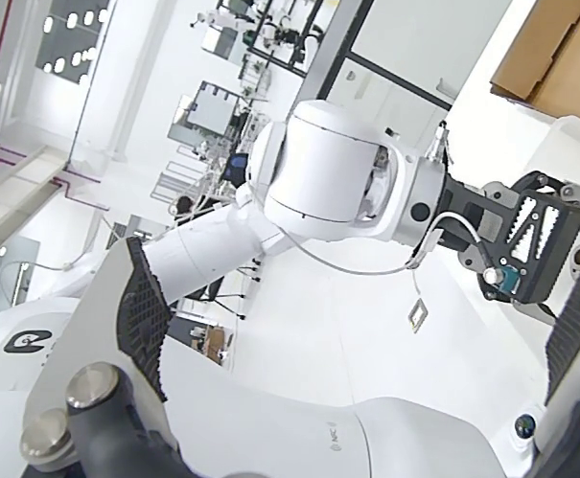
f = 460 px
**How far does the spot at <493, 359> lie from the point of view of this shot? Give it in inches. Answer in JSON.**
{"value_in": 58.3}

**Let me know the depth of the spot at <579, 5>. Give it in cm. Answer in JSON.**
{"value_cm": 57.9}

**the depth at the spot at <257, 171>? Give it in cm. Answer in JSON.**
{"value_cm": 37.2}

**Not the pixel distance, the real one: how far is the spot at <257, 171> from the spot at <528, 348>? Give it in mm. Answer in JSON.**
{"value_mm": 366}

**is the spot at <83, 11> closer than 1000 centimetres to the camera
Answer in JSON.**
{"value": true}

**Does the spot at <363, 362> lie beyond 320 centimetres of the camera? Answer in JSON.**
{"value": false}

